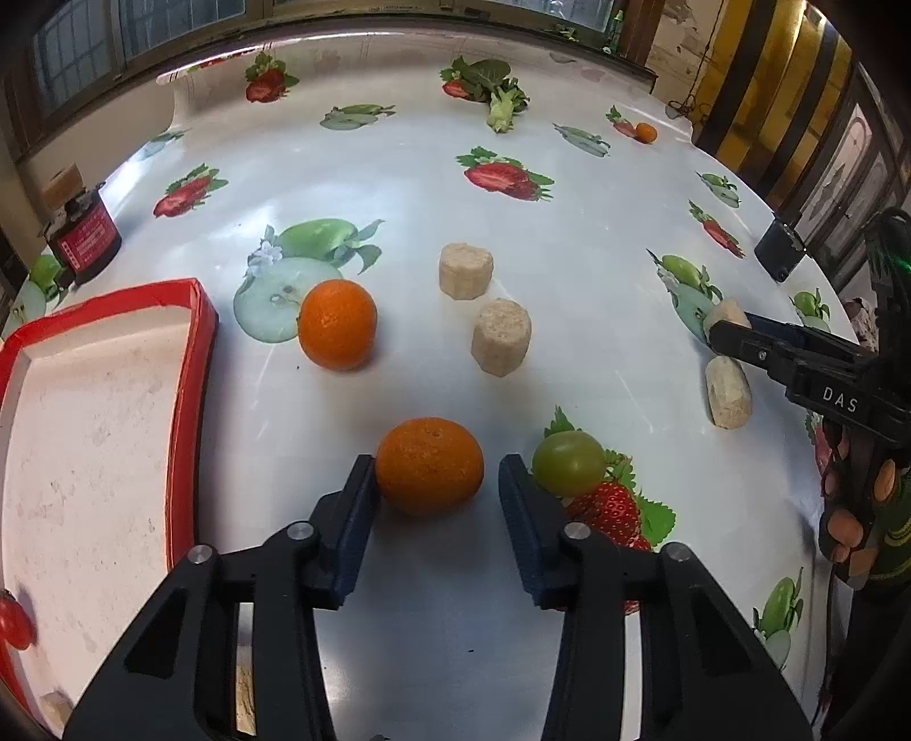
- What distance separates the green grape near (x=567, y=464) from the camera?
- 116 mm.
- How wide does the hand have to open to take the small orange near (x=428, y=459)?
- 35 mm.
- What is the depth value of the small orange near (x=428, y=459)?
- 104 mm.
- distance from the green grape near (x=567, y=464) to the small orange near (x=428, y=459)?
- 51 mm.
